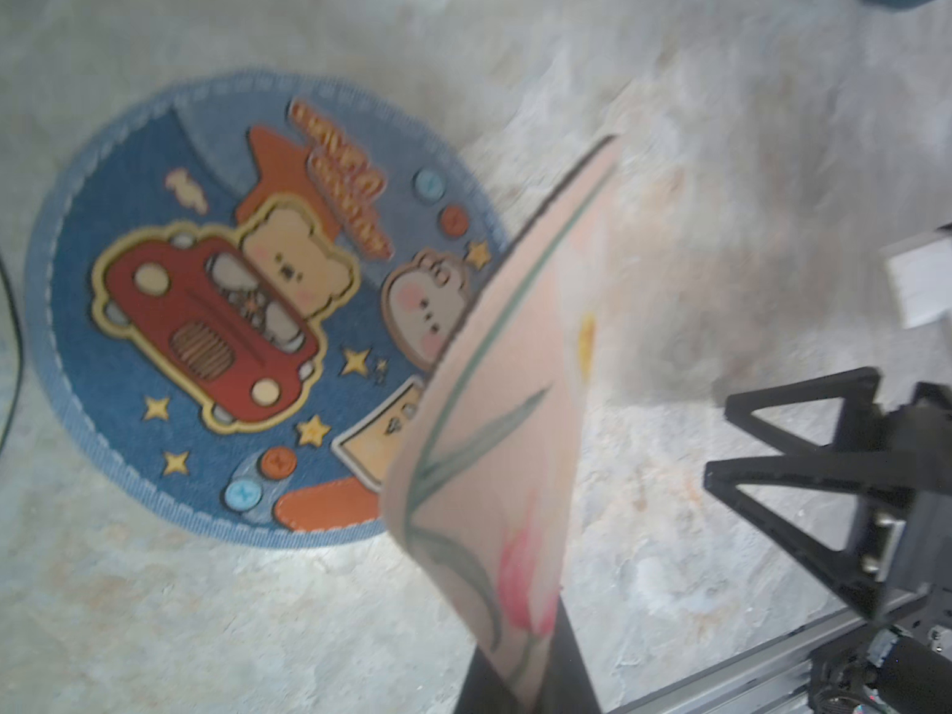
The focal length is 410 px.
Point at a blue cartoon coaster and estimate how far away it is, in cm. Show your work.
Pixel: (270, 244)
Opposite edges: (150, 508), (338, 81)
Apparent span = √((338 − 150)² + (508 − 81)²) = 467 px
True span ≈ 16.5 cm
Depth = focal length × true span ÷ apparent span = 410 × 16.5 ÷ 467 = 14.5 cm
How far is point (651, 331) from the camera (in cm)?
23.6
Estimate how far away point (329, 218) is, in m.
0.161
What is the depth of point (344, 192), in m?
0.162
